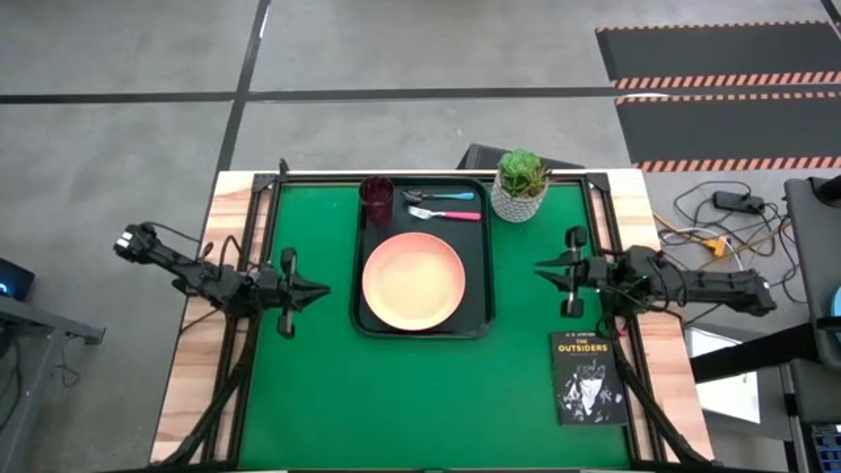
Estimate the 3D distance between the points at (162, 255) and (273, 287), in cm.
27.5
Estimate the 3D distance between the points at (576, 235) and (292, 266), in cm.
59.6
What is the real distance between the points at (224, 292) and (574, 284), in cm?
67.9
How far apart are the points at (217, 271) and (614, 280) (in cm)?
77.4
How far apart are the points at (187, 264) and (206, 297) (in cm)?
10.7
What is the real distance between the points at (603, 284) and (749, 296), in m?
0.339
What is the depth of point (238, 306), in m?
0.840
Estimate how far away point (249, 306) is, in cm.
84.2
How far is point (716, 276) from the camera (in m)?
0.850
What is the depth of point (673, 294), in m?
0.911
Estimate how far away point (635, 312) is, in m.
0.932
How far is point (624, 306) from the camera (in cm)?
92.2
